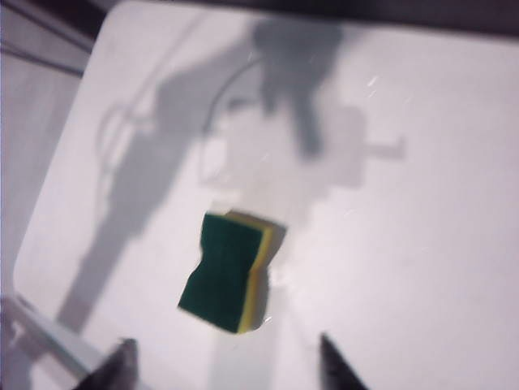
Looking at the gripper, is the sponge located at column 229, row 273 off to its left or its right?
left
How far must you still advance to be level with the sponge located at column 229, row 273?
19.6cm
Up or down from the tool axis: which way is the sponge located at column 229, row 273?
down
